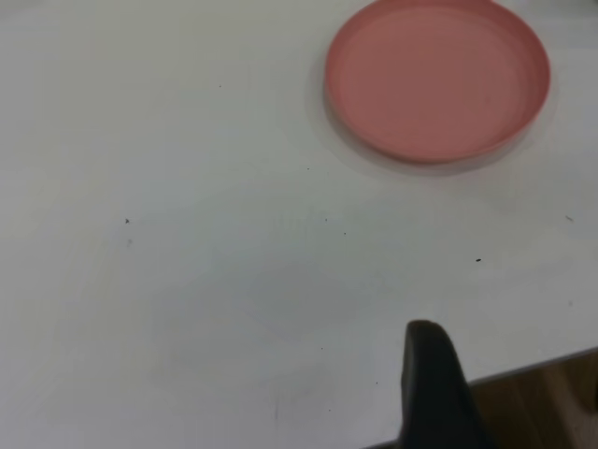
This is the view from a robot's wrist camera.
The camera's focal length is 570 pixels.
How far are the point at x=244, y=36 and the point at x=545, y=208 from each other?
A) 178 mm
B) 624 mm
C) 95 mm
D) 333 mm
D)
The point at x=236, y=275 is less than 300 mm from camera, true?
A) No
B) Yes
A)
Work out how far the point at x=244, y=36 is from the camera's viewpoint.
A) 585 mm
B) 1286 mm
A)
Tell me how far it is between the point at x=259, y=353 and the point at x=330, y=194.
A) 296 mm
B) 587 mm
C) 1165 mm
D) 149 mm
D)
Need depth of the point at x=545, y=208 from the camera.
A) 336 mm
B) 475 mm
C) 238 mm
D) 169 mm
B)
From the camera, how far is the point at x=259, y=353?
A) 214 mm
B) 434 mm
B)
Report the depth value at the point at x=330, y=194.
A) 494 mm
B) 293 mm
A)
